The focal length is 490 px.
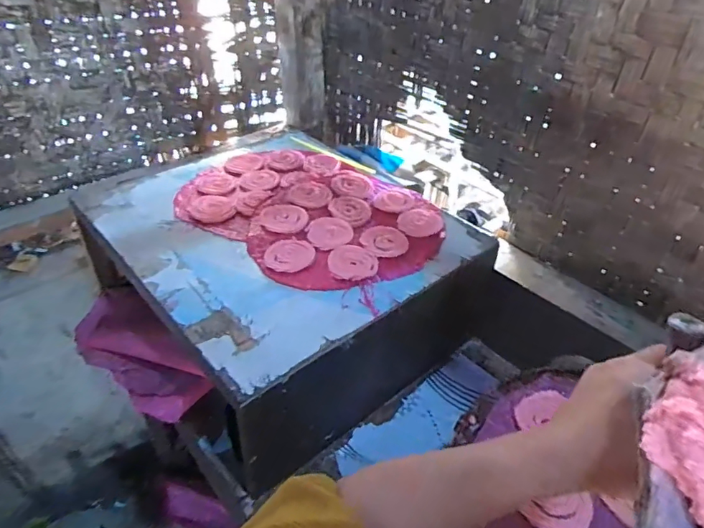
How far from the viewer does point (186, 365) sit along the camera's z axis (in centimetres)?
79.7

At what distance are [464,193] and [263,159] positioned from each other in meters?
0.513

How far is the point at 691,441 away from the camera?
23.2cm

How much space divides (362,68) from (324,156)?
343 mm

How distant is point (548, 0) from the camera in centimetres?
83.6

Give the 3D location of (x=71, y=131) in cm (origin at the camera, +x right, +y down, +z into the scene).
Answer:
(-67.5, -31.8, 117.7)

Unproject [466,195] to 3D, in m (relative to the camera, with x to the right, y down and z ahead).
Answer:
(0.293, -0.175, 1.249)

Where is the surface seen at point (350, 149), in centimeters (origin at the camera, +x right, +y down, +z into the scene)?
(-0.4, -33.3, 142.6)

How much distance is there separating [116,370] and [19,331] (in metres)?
0.372

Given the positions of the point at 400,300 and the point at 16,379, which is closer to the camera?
the point at 400,300

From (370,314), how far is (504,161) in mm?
540

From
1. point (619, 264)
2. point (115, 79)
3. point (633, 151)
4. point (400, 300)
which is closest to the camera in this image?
point (400, 300)

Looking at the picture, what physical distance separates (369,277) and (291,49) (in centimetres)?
81.7

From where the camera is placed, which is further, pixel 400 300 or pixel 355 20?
pixel 355 20

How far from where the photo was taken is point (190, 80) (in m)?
1.265

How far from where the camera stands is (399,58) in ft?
3.855

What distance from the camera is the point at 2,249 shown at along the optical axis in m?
1.111

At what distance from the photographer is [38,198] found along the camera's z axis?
3.869ft

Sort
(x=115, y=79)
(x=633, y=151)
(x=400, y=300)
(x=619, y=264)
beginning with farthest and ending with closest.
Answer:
(x=115, y=79), (x=619, y=264), (x=633, y=151), (x=400, y=300)

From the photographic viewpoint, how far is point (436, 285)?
781 millimetres

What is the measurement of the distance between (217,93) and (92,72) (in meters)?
0.300

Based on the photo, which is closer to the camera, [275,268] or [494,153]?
[275,268]

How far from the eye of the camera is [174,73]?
1232 millimetres
